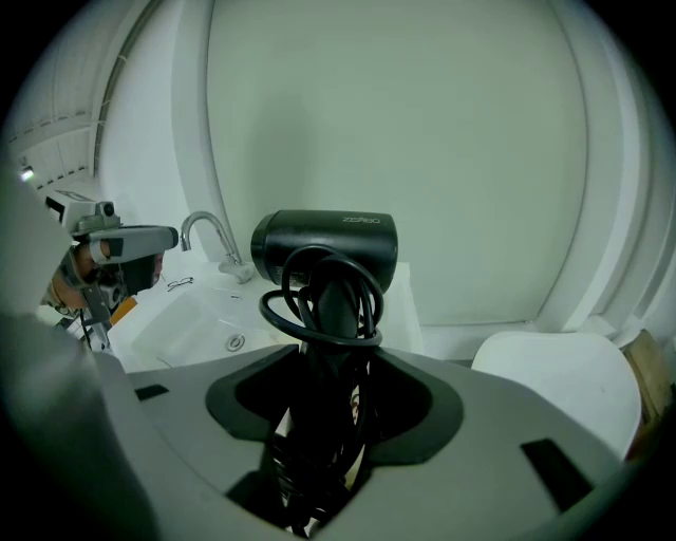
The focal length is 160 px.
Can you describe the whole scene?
A gripper is in front of a black object with a coiled cord, next to a white sink. A second gripper-like device is held at the left, and a white seat is at the right. A large pale panel or blind covers most of the background.
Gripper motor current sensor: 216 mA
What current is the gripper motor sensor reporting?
The gripper motor current sensor reports 216 mA.
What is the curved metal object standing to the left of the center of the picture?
A silver faucet
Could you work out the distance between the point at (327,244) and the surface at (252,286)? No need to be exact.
0.46 meters
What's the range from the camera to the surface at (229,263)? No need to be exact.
0.42 meters
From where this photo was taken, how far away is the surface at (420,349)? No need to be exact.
0.23 meters
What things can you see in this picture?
I can see a hair dryer with its cord wrapped around it, a sink with a faucet, a pair of glasses, a white seat, and gripper hardware.
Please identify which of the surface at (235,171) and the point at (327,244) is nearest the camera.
the point at (327,244)
